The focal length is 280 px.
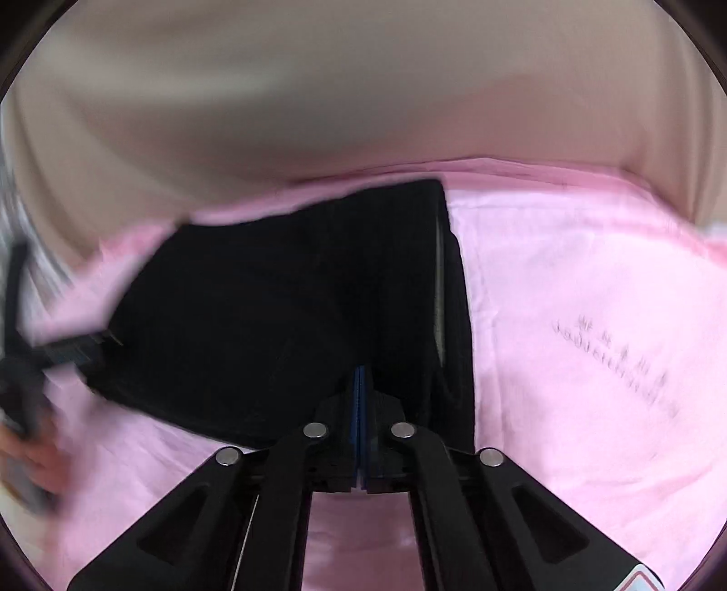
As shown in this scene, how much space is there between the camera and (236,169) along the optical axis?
0.289 meters

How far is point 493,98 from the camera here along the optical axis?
178mm

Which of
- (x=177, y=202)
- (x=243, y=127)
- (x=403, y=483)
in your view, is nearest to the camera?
(x=403, y=483)

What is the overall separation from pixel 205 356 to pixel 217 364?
0.60 inches

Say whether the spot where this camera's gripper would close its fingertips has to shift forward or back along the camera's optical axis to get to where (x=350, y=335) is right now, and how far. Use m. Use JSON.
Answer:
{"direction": "forward", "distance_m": 0.026}

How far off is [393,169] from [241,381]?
0.793ft

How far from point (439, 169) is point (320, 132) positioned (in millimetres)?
125

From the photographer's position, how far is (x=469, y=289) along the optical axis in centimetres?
16.1

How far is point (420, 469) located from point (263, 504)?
0.040 m

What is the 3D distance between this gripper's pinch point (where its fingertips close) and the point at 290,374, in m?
0.047

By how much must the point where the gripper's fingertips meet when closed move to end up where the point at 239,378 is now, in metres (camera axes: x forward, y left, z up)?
(0.024, 0.077, -0.007)

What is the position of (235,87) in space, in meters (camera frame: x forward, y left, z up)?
(0.172, 0.114, 0.190)

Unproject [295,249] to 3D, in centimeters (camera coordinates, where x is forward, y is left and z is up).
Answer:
(20.9, 5.4, 4.3)

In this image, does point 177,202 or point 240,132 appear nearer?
point 240,132

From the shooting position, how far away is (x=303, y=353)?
15.5cm

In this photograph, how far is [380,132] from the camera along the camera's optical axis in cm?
24.0

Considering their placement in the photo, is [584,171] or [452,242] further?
[584,171]

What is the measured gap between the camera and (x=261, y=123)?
220mm

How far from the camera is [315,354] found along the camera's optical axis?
153 millimetres

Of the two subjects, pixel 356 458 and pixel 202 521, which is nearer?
pixel 202 521

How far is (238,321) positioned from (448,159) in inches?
9.88

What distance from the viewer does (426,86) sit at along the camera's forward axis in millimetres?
177

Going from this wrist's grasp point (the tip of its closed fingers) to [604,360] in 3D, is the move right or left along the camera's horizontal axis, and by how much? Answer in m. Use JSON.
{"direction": "right", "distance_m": 0.132}

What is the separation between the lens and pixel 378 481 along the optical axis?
66 millimetres

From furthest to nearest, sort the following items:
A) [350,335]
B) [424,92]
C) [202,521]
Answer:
[424,92] > [350,335] > [202,521]

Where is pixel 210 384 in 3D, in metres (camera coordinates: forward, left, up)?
(0.155, 0.099, -0.050)

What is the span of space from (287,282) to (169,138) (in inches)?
9.76
